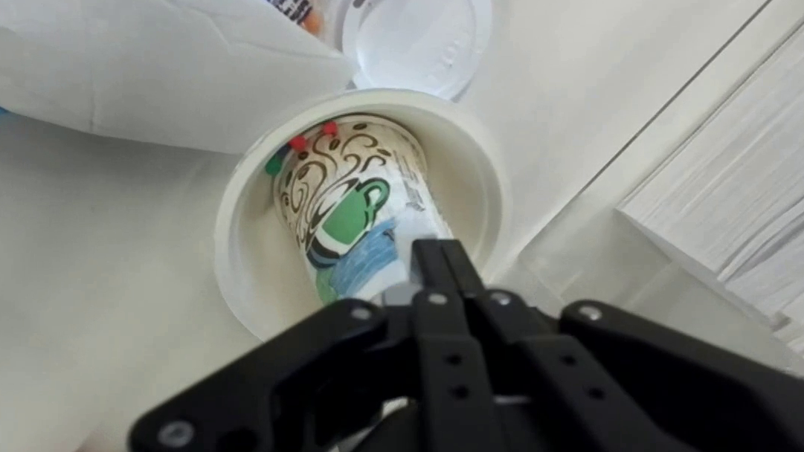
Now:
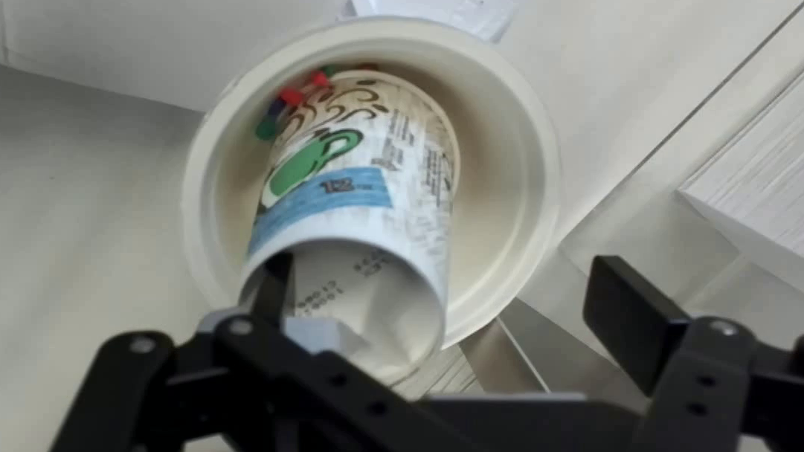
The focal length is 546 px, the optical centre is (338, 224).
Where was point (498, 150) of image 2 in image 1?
[467, 183]
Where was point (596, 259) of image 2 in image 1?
moved
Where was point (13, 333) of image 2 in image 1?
[56, 340]
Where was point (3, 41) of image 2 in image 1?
[91, 117]
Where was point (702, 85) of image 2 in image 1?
[633, 123]
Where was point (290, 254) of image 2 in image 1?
moved
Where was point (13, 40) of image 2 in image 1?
[99, 117]
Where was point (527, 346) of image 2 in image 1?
hidden
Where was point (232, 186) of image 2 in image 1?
[251, 216]
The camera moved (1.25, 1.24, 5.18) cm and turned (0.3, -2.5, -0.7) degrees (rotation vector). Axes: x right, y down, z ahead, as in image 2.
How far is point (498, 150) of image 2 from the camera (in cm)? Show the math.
Same point in image 1: (467, 183)
Lens distortion: small
With the camera's turn undone = (467, 183) rotated by (-0.3, 2.5, 0.7) degrees = (493, 187)
Disparity in y = 187 - 150 = 37 px
Pixels from centre = 187 - 224 = -37 px
Depth = (focal length * move down - pixels from centre * move ahead) / disparity = (546 * 1.24 - (-37) * 5.18) / 37 = (677.04 - (-191.66)) / 37 = 868.7 / 37 = 23.5 cm
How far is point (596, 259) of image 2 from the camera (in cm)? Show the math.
Same point in image 1: it moved, so can't triangulate
Depth ≈ 15.6 cm
